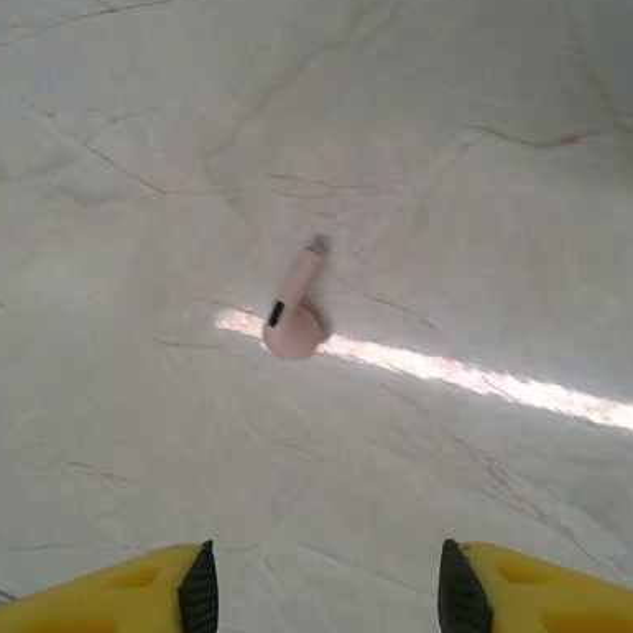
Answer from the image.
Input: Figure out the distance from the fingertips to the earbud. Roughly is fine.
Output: 0.09 meters
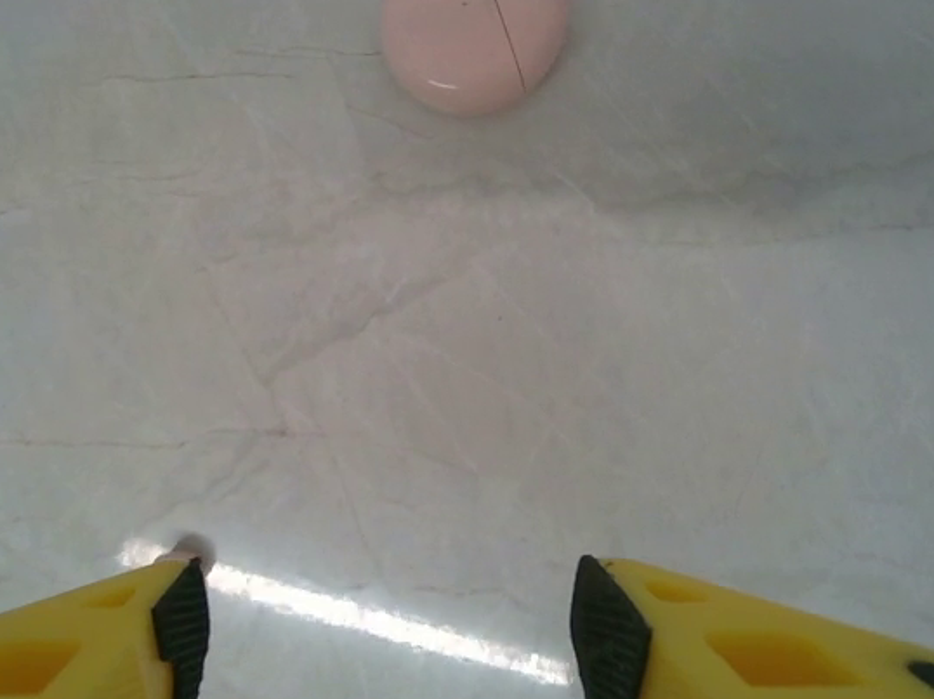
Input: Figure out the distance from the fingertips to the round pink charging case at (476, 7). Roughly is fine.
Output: 0.15 meters
